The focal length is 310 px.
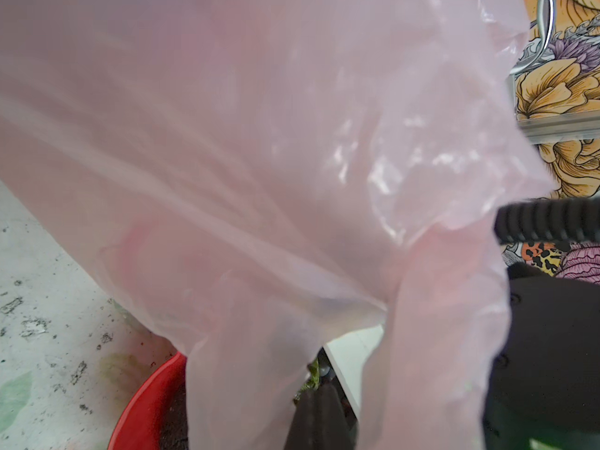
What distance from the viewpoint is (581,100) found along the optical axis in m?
0.594

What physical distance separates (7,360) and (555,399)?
24.1cm

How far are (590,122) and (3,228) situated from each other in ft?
2.968

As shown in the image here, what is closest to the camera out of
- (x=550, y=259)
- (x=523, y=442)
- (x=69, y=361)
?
(x=523, y=442)

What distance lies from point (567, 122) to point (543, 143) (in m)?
0.055

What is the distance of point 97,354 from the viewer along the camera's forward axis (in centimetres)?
20.5

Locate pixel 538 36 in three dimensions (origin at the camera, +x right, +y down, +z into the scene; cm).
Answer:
(38.8, -28.6, 48.6)

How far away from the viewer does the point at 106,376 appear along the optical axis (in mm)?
209

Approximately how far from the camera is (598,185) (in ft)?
1.972

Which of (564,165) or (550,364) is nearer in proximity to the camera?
(550,364)

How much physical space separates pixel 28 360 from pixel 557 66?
78.8 cm

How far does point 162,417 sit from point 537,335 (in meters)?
0.227

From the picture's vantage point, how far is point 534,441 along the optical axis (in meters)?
0.070

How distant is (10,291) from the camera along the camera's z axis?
0.175 meters

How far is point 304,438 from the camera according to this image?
72mm

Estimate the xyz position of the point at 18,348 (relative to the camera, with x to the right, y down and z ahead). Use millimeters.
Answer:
(-151, 63, 178)

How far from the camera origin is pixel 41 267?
184mm

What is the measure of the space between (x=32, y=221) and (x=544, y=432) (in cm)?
23.6

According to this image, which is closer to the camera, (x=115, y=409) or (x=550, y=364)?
(x=550, y=364)

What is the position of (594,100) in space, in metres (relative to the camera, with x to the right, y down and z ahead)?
(0.584, -0.230, 0.585)

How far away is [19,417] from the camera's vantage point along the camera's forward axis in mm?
179

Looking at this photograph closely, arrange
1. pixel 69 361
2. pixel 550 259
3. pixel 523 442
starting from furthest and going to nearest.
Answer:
pixel 550 259, pixel 69 361, pixel 523 442

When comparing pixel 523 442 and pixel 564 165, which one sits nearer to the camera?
pixel 523 442
